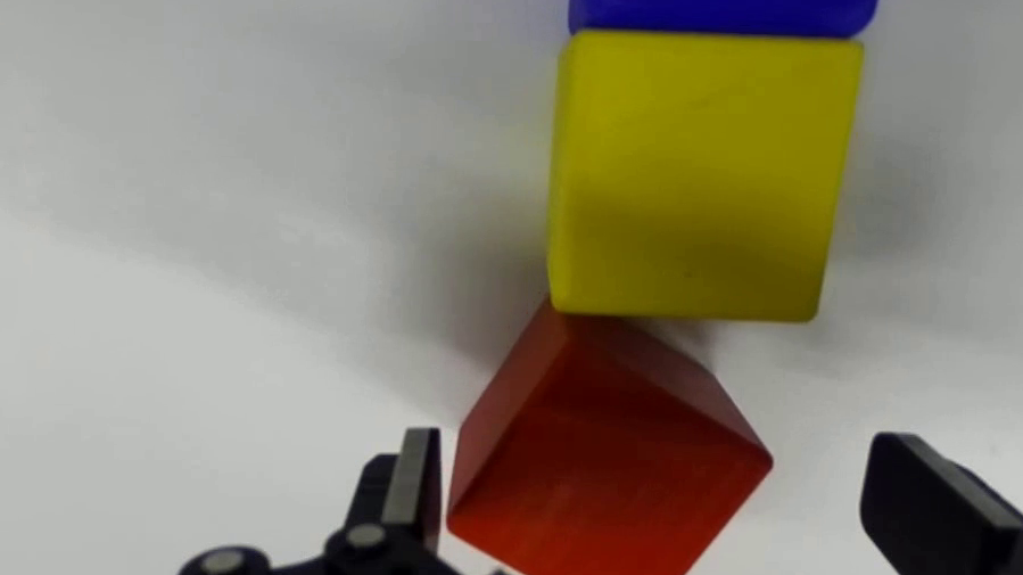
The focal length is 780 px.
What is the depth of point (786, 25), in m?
0.13
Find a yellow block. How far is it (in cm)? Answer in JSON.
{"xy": [704, 118], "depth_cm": 13.5}
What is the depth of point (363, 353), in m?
0.20
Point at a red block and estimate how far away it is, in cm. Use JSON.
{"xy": [613, 460], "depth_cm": 15.5}
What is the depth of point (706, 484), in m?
0.16
